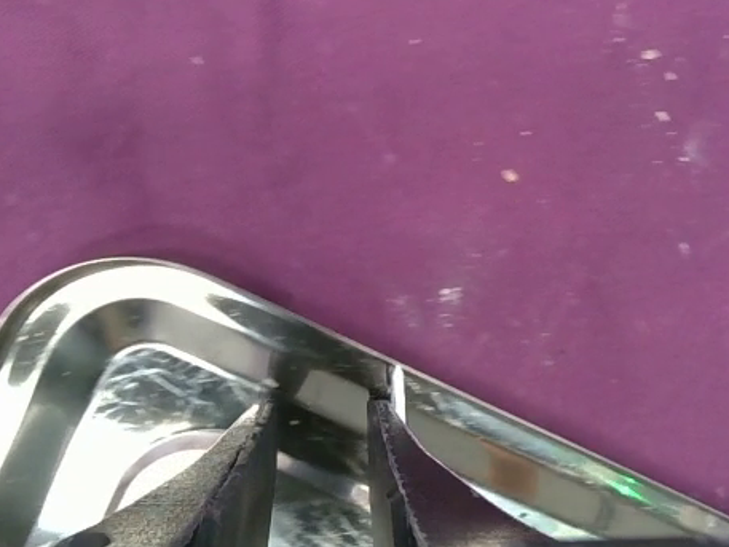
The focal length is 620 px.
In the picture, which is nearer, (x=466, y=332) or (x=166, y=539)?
(x=166, y=539)

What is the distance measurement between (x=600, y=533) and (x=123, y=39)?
0.541 ft

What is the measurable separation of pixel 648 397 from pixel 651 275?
31mm

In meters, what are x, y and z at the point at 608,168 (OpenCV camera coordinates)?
(0.057, -0.024, 0.146)

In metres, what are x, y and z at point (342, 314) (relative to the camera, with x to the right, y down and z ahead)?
(-0.005, 0.010, 0.145)

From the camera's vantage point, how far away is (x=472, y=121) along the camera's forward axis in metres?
0.14

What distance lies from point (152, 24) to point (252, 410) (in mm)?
84

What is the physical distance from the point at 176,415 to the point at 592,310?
0.338 ft

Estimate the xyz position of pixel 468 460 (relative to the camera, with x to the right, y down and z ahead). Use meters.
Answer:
(0.026, 0.046, 0.153)

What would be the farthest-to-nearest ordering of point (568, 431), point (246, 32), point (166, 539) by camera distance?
point (568, 431) > point (246, 32) > point (166, 539)

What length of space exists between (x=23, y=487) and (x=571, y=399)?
0.14 meters

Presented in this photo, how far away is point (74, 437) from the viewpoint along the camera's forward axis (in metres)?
0.14

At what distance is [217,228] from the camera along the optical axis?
0.14m

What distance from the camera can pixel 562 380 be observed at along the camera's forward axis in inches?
6.02

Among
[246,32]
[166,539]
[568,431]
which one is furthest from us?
[568,431]

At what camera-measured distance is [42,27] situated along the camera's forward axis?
0.425 ft

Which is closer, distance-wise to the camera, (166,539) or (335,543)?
(166,539)

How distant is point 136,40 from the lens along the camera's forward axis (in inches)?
5.19

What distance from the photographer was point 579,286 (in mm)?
150

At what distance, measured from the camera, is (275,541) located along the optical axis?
0.497 ft

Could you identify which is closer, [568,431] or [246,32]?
[246,32]

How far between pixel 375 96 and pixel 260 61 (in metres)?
0.03

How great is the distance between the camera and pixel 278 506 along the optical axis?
0.493 feet
